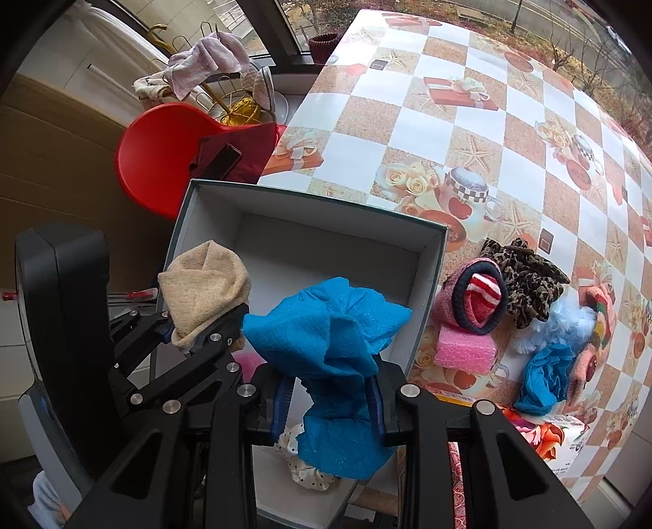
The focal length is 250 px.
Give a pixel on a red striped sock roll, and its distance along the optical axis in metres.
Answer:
[481,297], 0.167 metres

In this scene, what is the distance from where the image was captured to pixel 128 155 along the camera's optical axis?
0.41 metres

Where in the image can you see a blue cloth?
(544,377)

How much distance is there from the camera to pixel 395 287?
0.24 meters

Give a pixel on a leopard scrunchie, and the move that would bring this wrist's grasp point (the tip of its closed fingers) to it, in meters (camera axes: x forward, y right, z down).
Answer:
[526,277], offset (0.056, 0.187, -0.037)

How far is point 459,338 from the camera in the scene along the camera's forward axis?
0.17m

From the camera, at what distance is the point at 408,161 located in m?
0.24

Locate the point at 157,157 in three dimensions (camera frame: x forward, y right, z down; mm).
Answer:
(481, -440, -312)

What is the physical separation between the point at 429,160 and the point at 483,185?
0.07 m

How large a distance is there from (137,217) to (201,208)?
0.75 meters

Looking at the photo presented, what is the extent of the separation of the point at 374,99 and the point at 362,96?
1.6cm

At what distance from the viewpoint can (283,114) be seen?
865mm

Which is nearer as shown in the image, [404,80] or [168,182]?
[404,80]

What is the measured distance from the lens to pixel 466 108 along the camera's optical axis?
0.23m

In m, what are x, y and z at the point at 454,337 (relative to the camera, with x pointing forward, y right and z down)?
(0.175, 0.099, 0.046)

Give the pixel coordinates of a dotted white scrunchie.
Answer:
(302, 464)

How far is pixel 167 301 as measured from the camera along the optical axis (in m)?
0.14

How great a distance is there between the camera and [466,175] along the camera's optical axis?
22.7cm

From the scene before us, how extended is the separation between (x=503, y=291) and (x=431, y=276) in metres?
0.08

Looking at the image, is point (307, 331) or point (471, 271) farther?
point (471, 271)
